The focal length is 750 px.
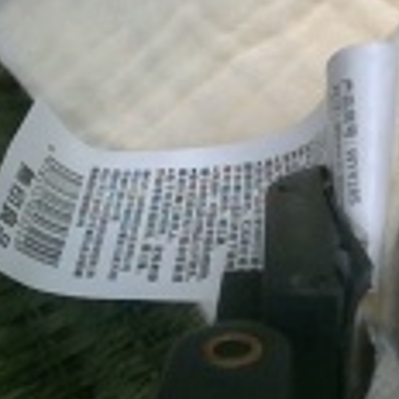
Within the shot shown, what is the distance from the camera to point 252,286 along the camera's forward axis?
0.086 meters

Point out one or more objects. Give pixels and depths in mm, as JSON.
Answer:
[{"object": "white printed care label", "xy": [139, 215], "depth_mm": 152}]

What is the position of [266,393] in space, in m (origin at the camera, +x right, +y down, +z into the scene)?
(0.006, 0.017, 0.065)

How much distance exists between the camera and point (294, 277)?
8.1 centimetres

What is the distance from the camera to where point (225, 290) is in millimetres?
87

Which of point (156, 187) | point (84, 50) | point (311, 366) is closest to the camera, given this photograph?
point (311, 366)

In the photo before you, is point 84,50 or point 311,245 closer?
point 311,245

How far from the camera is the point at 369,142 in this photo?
91 mm

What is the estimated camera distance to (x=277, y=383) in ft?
0.218

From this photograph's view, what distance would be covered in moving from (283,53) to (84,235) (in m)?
0.057

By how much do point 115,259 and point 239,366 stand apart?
0.077 m

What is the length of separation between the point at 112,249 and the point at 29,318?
0.292 ft

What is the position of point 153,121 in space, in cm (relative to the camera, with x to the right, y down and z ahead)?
(-1.0, -1.7, 17.0)

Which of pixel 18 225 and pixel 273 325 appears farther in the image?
pixel 18 225

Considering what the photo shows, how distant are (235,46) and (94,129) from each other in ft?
0.124

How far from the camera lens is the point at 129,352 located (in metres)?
0.216

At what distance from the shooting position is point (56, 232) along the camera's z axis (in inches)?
6.18

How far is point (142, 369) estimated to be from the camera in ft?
0.699
